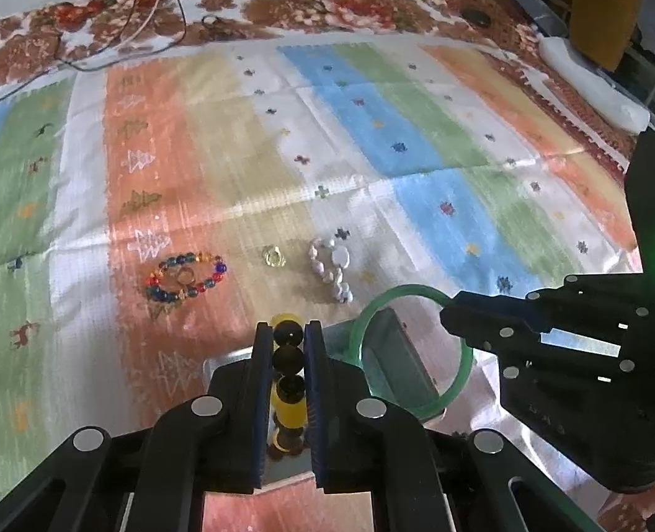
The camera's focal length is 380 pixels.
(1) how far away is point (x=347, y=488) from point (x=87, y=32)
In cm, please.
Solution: 88.7
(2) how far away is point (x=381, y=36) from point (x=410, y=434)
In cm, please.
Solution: 86.9
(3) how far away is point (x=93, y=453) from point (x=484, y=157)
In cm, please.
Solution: 58.2
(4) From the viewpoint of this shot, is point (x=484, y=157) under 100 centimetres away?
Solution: yes
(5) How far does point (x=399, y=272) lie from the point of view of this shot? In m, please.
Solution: 0.374
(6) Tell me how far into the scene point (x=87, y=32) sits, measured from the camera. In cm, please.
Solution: 57.1
